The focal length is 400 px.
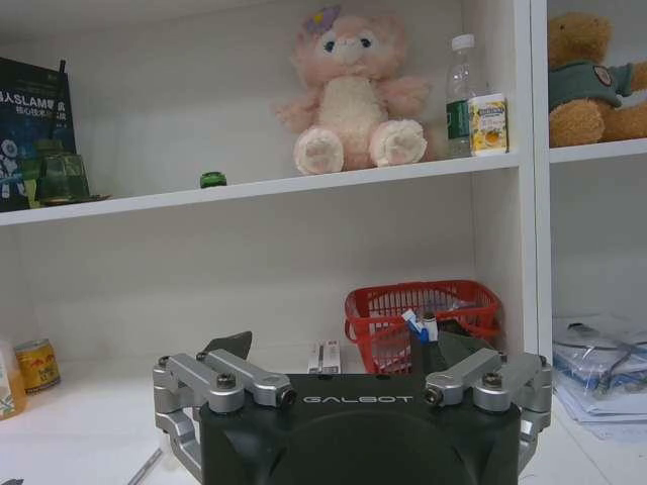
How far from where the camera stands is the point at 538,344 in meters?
0.556

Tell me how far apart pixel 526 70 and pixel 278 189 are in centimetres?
34.9

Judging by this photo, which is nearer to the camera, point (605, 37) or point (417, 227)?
point (605, 37)

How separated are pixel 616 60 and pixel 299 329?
0.766 metres

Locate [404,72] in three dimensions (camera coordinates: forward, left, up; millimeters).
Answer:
(719, -145, 320)

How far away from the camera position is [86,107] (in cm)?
79.2

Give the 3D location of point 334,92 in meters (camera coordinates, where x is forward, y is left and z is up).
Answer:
(0.625, -0.014, 0.246)

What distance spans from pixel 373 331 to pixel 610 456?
32.8cm

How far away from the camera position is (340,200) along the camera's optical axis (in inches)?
30.73

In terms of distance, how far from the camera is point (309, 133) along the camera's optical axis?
54.7 centimetres

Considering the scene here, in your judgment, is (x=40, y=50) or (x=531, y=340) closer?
(x=531, y=340)

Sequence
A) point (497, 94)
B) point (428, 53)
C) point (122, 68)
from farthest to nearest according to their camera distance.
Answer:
point (122, 68) > point (428, 53) > point (497, 94)

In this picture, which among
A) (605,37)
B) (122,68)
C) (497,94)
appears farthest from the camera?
(122,68)

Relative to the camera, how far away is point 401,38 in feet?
2.144

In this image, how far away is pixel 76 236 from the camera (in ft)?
2.772

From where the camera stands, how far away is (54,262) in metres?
0.860

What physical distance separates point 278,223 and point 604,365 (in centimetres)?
58.3

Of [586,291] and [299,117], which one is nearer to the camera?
[299,117]

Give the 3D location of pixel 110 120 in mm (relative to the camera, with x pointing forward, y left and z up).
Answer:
(792, 430, 256)

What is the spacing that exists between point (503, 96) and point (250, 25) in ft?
1.569

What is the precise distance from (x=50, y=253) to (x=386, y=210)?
727mm

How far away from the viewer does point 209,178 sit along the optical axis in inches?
23.52

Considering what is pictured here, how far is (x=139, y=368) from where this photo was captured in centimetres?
81.7
